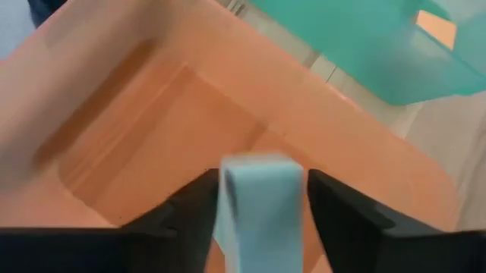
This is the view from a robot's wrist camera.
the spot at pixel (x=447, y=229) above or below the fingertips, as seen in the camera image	below
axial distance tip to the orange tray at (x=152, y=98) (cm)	6.5
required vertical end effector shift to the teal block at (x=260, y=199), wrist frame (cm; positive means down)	0.2
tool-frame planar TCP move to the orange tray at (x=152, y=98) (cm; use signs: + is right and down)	-7.2, -2.5
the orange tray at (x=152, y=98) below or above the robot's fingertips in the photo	above
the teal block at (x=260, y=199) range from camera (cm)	10.0
